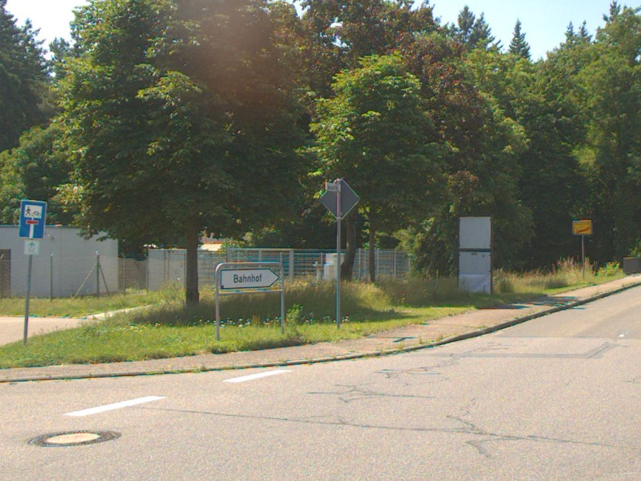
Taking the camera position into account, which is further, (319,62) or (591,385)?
(319,62)

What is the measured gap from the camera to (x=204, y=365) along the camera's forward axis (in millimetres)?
14581

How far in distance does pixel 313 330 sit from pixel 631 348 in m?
5.94

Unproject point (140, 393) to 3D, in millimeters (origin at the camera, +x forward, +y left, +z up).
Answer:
(11997, 2051, -1671)

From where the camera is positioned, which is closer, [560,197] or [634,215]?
[560,197]

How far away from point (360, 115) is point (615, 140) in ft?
157

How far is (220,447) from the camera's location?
27.4 ft

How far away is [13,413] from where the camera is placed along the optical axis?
10.6m

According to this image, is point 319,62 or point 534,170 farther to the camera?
point 534,170

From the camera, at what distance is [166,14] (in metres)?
27.1

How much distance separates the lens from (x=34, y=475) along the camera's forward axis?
7.49m

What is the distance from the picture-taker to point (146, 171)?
23.9 meters

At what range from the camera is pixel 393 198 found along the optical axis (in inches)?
1139

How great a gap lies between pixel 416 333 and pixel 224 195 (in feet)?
21.6

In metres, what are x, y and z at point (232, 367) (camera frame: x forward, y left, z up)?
(14.83, 1.25, -1.73)

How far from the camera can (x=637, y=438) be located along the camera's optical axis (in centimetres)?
821

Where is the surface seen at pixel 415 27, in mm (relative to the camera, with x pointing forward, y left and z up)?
(35408, -3296, 7034)

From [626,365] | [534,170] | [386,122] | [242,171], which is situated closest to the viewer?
[626,365]

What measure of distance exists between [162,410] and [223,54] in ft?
51.1

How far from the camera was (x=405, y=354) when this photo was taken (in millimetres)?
16516

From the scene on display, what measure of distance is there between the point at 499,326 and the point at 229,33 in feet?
30.0

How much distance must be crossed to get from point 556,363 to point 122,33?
1486 cm

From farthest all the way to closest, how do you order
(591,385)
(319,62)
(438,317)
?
(319,62)
(438,317)
(591,385)
